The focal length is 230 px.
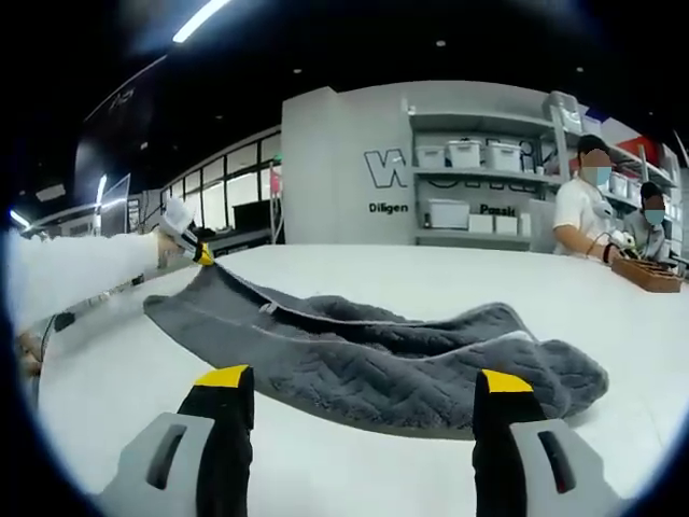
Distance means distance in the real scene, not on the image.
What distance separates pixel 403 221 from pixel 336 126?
4.867 feet

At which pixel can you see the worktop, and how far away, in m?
(452, 281), 0.478 m

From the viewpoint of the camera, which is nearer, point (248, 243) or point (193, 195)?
point (248, 243)

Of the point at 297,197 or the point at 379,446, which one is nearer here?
the point at 379,446

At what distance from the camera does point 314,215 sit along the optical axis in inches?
109.05

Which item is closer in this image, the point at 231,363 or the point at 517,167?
the point at 231,363

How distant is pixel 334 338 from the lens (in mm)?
264

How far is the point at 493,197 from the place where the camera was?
2140mm

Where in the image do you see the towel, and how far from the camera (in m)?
[365, 362], 0.203 m

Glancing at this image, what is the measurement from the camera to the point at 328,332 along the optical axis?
28.3 cm

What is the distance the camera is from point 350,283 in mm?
495

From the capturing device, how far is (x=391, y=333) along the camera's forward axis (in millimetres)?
255

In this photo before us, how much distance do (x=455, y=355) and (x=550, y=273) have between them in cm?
54.1

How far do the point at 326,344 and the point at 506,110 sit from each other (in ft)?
10.071

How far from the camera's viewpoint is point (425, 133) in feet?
7.054

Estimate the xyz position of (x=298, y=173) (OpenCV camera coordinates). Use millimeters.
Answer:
(-754, -1215, 2676)

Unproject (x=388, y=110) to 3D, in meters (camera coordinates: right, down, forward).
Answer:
(0.367, -1.915, 2.258)

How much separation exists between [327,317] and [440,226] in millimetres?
2031

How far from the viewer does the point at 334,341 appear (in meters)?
0.247
